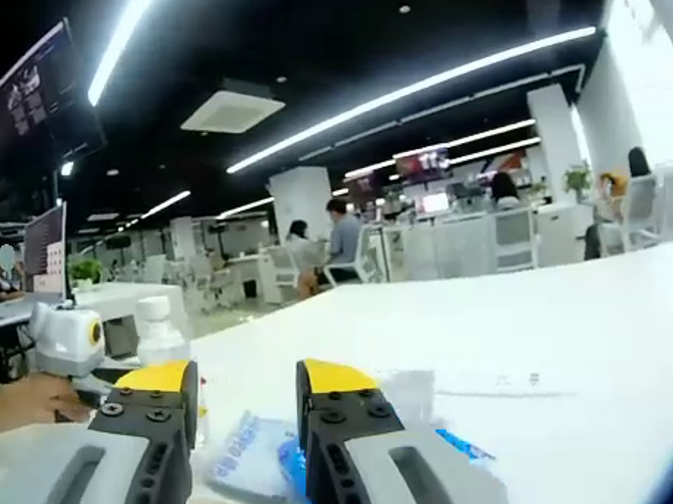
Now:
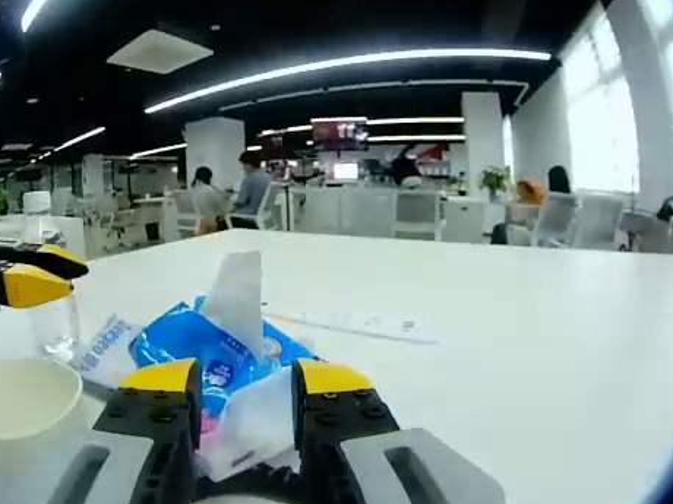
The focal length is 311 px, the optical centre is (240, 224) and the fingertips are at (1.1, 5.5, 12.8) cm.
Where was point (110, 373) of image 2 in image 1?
[251, 475]
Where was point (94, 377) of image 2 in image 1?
[235, 482]
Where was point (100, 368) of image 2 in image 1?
[239, 471]
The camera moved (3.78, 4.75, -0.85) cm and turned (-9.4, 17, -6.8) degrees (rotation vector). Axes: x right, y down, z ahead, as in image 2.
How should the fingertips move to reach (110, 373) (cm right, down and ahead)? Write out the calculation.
Match in image 1: (251, 475)
Lens distortion: too large to triangulate
Depth ≈ 23.0 cm
Right of the camera ≈ -11.3 cm
Down from the camera ≈ 13.0 cm
From the fingertips = (right, down, depth) - fingertips = (-11.3, 13.0, 23.0) - (1.1, 5.5, 12.8) = (-12.4, 7.5, 10.2) cm
Between the fingers? no
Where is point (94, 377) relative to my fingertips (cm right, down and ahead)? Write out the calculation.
Match in image 1: (235, 482)
Lens distortion: too large to triangulate
Depth ≈ 22.2 cm
Right of the camera ≈ -12.6 cm
Down from the camera ≈ 13.2 cm
From the fingertips = (right, down, depth) - fingertips = (-12.6, 13.2, 22.2) - (1.1, 5.5, 12.8) = (-13.7, 7.7, 9.4) cm
Between the fingers? no
